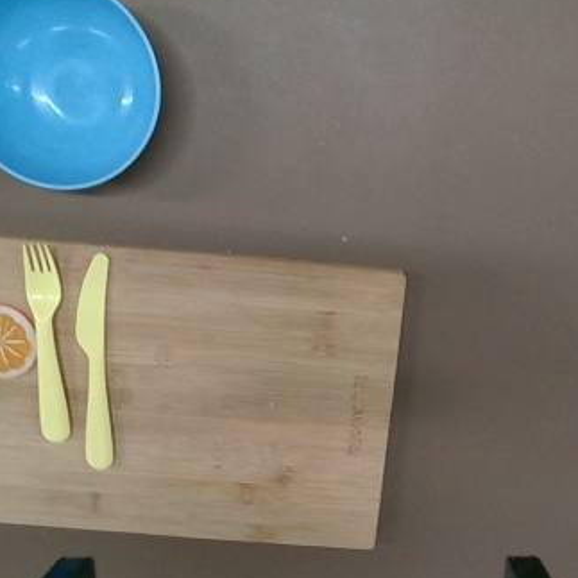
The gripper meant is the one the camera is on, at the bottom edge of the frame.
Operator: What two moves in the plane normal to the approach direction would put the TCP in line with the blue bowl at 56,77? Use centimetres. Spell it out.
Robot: Left by nineteen centimetres and up by twenty centimetres
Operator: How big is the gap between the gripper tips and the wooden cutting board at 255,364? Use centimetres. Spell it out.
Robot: Thirty-eight centimetres
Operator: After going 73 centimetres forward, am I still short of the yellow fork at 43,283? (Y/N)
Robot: N
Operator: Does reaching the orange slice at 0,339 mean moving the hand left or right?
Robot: Left
